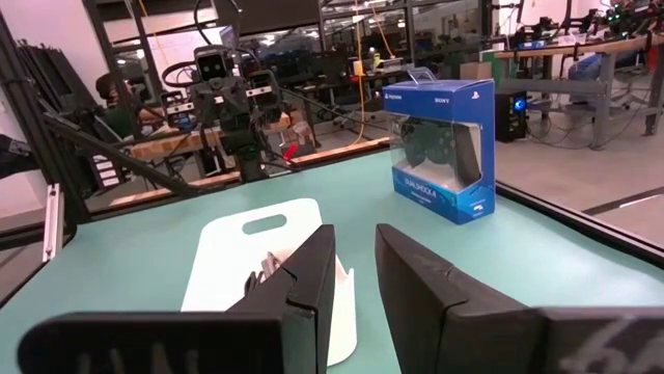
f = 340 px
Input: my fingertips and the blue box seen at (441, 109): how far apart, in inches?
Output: 14.5 inches
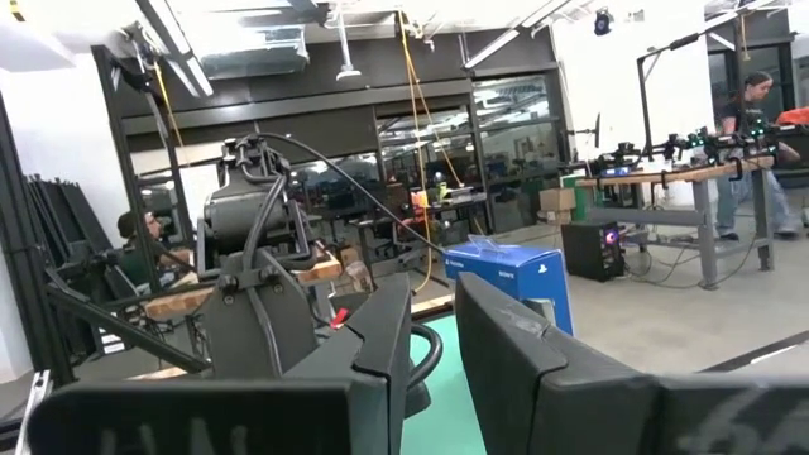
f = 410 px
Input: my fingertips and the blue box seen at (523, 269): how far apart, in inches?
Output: 14.3 inches
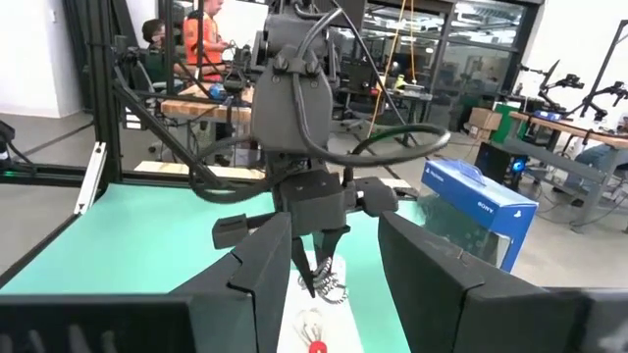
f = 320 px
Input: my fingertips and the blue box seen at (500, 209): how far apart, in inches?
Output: 15.1 inches
